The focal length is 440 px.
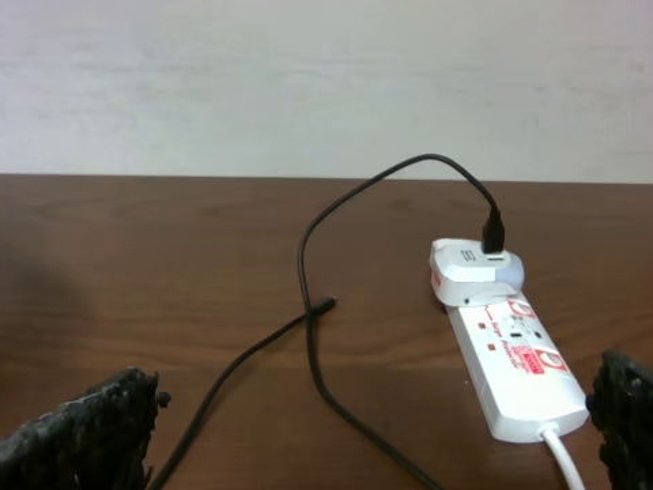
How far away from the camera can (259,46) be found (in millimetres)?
535

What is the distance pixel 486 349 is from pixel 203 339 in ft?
0.692

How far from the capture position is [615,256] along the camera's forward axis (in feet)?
1.456

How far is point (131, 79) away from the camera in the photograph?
1.832 ft

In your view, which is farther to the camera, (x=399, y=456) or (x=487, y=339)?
(x=487, y=339)

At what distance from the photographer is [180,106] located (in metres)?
0.574

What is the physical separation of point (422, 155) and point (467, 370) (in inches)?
13.97

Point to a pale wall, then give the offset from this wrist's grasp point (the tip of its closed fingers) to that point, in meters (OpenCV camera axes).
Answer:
(336, 82), offset (0.007, -0.239, 0.459)

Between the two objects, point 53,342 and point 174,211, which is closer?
point 53,342

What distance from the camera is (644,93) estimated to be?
0.550 m

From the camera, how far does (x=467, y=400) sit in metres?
0.292

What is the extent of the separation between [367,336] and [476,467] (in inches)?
4.92

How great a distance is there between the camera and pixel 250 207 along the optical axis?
54.2 cm

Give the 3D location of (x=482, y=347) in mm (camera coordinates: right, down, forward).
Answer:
(108, 71, 296)

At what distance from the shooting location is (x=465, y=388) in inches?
11.84

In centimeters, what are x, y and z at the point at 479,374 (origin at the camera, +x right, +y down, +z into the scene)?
(10.3, 8.7, 28.9)

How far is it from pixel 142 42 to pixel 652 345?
61.1 cm

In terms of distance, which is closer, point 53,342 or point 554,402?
point 554,402
